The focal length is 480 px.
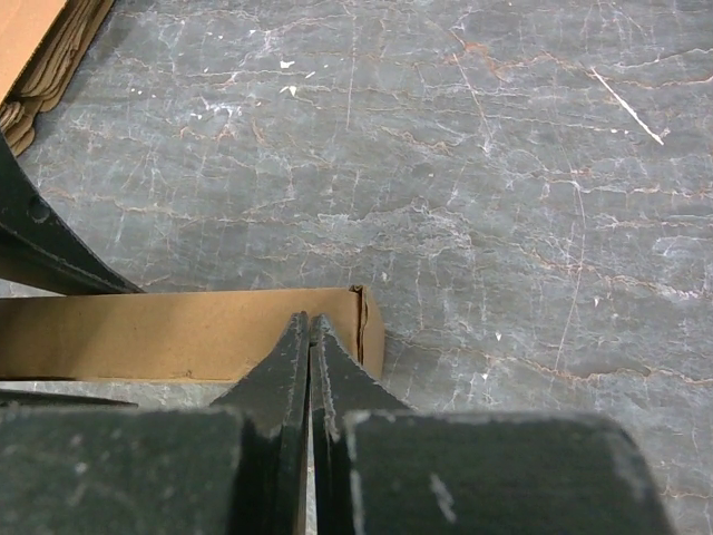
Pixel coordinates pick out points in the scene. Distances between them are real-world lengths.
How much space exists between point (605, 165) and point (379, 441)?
1.049ft

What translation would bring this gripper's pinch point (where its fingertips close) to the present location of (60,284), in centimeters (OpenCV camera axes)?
(-9.7, -1.1, 2.3)

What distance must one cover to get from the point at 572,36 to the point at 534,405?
0.811 ft

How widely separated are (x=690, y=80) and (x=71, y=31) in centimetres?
43.9

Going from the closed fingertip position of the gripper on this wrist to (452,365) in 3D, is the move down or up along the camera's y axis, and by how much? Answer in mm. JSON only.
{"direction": "down", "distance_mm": 37}

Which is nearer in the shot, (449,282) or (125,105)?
(449,282)

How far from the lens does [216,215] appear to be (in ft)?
1.053

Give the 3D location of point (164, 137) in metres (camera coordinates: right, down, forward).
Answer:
(-0.143, -0.097, 0.347)

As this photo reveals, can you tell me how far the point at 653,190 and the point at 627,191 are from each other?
0.014 meters

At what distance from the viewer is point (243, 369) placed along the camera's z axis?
15.0 centimetres

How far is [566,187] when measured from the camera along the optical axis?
303mm

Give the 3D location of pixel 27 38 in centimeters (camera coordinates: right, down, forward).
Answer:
(-24.6, -17.2, 33.8)

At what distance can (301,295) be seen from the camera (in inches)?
6.23

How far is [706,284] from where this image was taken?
0.277 m

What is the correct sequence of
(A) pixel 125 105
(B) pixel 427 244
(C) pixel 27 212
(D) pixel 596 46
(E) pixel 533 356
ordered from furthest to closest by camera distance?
(A) pixel 125 105 → (D) pixel 596 46 → (B) pixel 427 244 → (E) pixel 533 356 → (C) pixel 27 212

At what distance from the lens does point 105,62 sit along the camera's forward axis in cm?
37.8

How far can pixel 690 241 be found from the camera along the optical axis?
0.937ft

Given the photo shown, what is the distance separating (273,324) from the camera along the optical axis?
0.155m

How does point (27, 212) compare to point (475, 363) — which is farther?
point (475, 363)

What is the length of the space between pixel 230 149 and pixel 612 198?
248mm

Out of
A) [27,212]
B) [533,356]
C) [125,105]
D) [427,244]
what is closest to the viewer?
[27,212]

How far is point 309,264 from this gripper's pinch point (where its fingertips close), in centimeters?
15.6

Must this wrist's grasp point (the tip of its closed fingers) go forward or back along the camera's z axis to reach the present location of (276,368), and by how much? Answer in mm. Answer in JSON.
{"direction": "back", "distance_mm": 52}

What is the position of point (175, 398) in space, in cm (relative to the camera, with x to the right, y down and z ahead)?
(-11.0, 8.0, 28.3)

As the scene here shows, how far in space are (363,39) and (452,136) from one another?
10.6 centimetres

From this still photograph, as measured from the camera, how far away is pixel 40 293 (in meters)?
0.311

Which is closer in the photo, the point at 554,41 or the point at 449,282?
the point at 449,282
